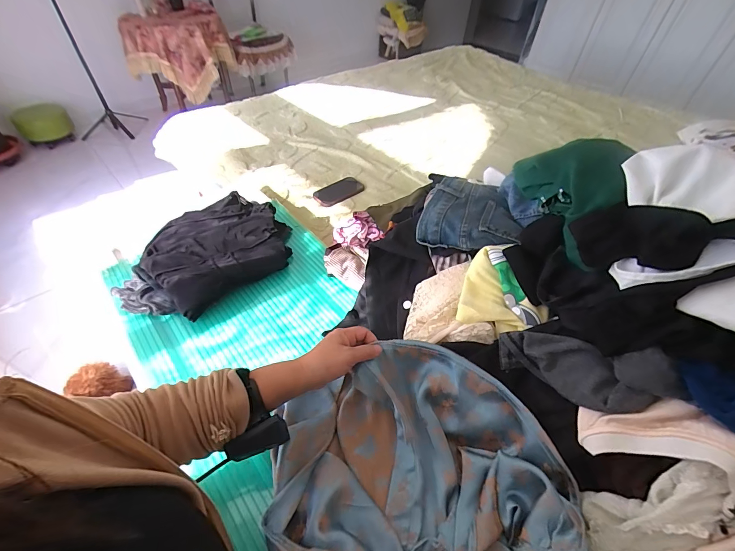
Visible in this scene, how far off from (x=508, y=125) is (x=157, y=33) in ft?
4.627

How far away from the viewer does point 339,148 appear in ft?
3.810

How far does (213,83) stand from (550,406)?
1915 millimetres

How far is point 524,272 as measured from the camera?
0.498 meters

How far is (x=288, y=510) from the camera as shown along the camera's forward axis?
411 millimetres

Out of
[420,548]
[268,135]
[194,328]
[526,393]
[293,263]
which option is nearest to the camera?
[420,548]

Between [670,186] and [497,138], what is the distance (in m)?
0.964

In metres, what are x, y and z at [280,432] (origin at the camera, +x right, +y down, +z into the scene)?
(-0.107, 0.193, 0.418)

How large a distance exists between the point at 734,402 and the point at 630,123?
146.7cm

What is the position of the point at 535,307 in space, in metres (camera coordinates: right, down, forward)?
(0.245, 0.046, 0.496)

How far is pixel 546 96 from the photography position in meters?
1.493

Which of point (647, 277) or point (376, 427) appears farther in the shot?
point (376, 427)

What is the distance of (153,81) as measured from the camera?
1624mm

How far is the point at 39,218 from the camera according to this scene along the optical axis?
1.434 metres

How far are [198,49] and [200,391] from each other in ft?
5.230

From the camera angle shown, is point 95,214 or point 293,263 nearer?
point 293,263

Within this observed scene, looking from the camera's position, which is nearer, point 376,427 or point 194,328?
point 376,427

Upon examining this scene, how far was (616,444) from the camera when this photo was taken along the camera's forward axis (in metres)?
0.386

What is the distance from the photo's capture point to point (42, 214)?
1462 mm

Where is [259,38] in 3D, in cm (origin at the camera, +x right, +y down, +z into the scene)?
(-52.1, -114.7, 164.3)

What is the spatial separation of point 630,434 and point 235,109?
4.344ft

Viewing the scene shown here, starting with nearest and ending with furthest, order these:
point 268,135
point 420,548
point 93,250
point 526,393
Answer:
point 420,548 < point 526,393 < point 268,135 < point 93,250

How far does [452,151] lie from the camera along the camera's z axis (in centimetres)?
117.5
